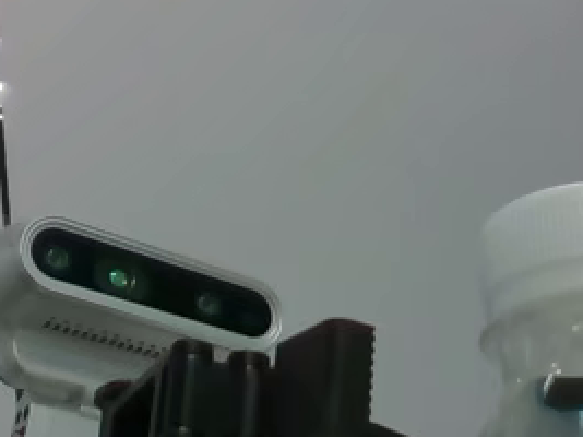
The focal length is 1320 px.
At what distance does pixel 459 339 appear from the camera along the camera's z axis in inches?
32.61

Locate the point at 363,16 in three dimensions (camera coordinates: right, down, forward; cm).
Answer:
(4.5, -12.5, 83.5)

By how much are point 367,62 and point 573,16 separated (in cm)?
14.6

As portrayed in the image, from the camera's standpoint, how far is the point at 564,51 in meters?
0.870

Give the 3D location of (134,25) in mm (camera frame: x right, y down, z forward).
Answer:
(-92, -113, 793)

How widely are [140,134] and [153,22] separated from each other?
2.65 inches

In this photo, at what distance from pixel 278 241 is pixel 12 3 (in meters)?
0.206

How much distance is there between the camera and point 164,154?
78.9 centimetres

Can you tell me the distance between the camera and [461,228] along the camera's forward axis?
83.7cm

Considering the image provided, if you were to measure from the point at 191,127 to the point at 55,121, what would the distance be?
79 millimetres

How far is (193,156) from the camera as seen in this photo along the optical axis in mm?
794

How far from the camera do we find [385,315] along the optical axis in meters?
0.817

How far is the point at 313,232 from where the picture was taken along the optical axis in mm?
810

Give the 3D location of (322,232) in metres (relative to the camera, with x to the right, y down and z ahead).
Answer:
(0.019, 0.009, 0.812)

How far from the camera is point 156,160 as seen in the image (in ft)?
2.582

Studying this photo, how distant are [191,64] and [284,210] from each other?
103mm

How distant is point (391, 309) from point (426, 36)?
0.572 ft

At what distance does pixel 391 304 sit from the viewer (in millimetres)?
818
